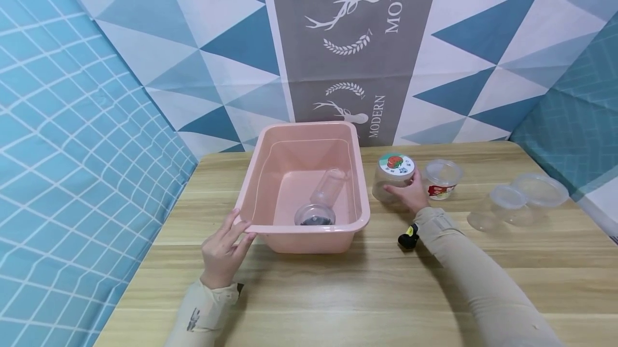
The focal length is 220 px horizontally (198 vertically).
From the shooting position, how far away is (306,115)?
2.107 feet

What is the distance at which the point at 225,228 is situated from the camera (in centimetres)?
35.0

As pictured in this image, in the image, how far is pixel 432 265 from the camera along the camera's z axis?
1.472ft

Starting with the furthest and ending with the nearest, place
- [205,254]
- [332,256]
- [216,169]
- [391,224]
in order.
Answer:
1. [216,169]
2. [391,224]
3. [332,256]
4. [205,254]

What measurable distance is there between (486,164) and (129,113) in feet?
3.095

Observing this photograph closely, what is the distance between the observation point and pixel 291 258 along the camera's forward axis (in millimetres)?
483

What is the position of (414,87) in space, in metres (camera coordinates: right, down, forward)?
(0.251, -0.239, 0.562)

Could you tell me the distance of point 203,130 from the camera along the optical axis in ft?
2.710

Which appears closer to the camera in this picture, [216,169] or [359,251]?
[359,251]

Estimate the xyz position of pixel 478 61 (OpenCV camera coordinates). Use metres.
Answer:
(0.369, -0.281, 0.505)

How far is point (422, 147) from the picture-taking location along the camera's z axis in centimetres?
69.1

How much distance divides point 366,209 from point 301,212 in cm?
14.8

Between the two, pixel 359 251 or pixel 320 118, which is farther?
pixel 320 118

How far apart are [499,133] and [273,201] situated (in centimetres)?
68.9

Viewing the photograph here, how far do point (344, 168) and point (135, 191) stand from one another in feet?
1.677

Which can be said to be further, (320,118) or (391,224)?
(320,118)

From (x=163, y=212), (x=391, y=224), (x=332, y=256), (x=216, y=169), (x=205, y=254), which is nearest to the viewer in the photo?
(x=205, y=254)

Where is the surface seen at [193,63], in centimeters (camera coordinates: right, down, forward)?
(-28.4, -28.7, 52.7)

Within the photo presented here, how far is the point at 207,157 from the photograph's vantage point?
0.745 m

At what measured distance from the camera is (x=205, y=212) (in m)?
0.605

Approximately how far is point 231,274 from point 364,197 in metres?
0.252

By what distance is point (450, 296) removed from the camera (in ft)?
1.341

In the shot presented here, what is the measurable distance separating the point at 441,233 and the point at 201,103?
664 mm
